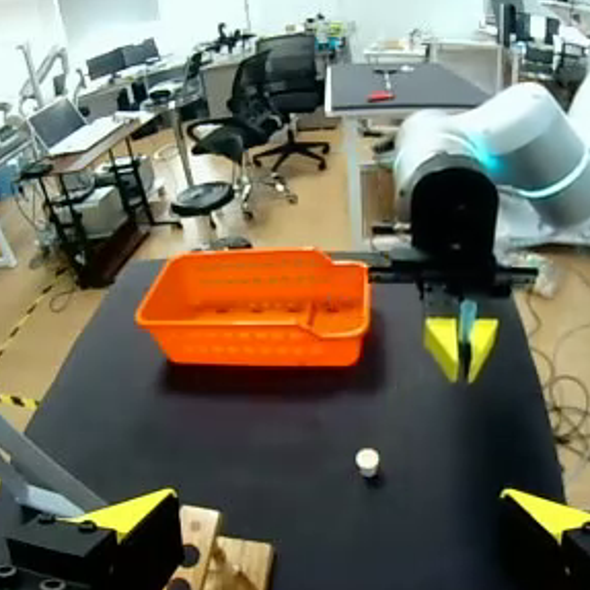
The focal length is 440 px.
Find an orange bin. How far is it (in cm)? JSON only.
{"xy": [262, 307], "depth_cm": 64.4}
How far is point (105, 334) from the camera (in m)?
0.632
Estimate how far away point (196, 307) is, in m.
0.649
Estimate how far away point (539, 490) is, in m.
0.408
